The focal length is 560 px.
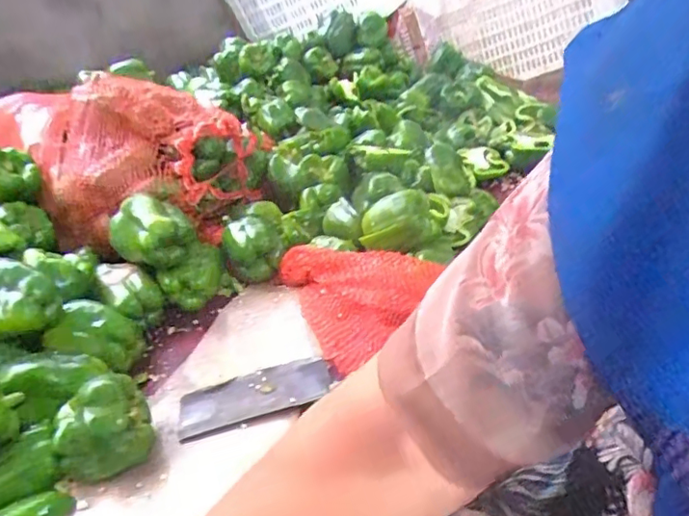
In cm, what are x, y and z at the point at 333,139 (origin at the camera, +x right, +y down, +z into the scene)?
(-1.8, -20.2, 95.0)

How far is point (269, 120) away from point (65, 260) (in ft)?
1.784

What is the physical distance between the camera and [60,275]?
0.692m

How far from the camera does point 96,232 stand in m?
0.858

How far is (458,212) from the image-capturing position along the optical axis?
2.779ft

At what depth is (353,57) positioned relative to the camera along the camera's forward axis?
1416 millimetres

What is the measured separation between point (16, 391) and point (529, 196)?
54.5cm

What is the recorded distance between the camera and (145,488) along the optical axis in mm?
520

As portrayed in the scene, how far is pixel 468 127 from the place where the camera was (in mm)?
1131

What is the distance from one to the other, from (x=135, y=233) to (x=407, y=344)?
1.759 ft

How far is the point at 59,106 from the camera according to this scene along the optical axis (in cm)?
99.2

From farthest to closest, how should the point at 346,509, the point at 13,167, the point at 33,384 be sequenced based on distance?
1. the point at 13,167
2. the point at 33,384
3. the point at 346,509

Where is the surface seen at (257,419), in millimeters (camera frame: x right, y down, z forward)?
(-90, 167, 577)

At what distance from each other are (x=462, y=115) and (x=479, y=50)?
598mm

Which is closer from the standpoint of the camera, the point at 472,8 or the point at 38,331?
the point at 38,331

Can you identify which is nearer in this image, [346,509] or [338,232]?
[346,509]

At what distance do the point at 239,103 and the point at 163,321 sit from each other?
644mm

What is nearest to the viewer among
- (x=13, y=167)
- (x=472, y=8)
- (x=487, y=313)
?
(x=487, y=313)

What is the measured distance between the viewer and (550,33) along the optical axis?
1803 mm

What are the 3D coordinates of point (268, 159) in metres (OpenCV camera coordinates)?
(-0.130, -0.169, 0.955)

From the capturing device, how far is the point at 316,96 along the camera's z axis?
129.4cm

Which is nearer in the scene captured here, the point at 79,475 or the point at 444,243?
the point at 79,475
